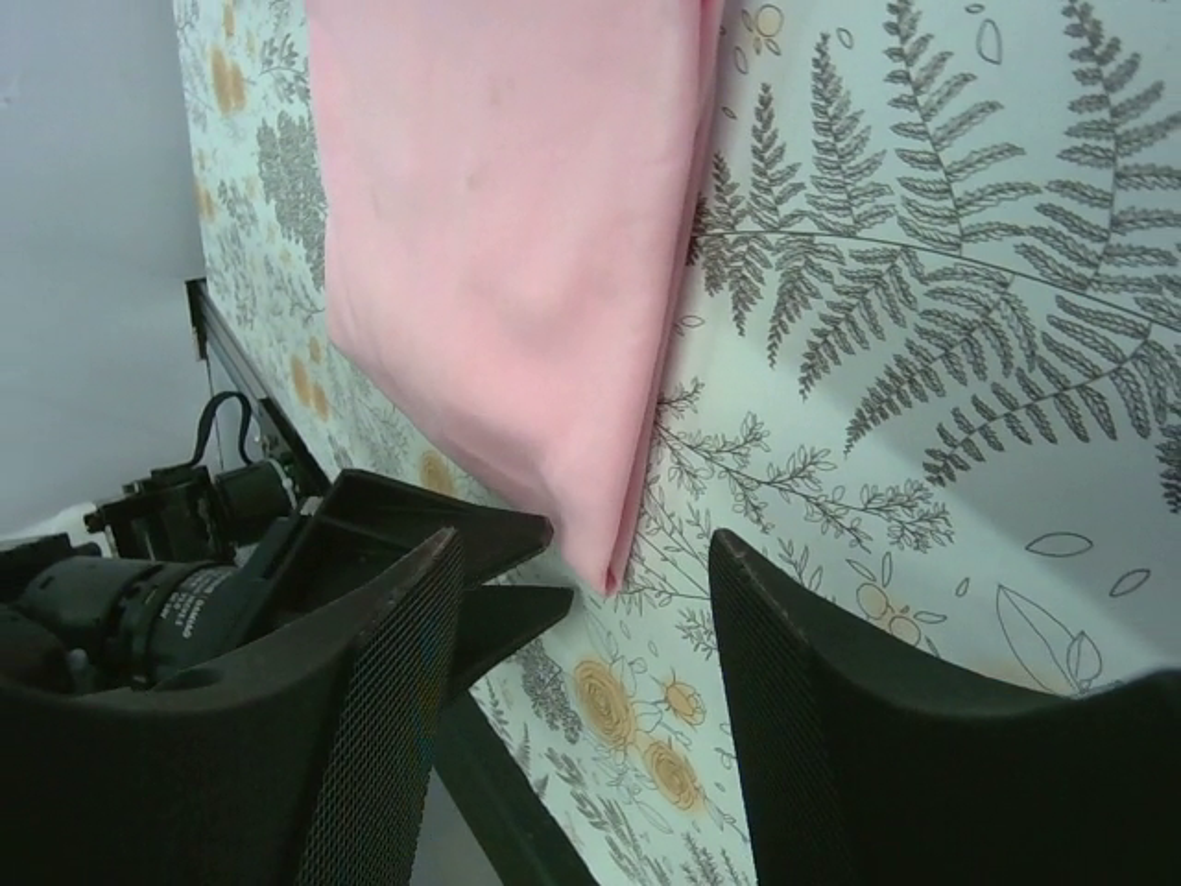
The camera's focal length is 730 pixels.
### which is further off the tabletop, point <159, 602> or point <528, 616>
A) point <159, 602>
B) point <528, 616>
A) point <159, 602>

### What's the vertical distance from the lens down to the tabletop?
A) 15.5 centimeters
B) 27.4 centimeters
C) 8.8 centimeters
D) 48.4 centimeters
A) 15.5 centimeters

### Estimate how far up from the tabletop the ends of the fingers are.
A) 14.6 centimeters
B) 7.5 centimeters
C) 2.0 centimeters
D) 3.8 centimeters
B) 7.5 centimeters

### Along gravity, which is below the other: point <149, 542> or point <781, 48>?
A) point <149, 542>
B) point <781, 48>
B) point <781, 48>

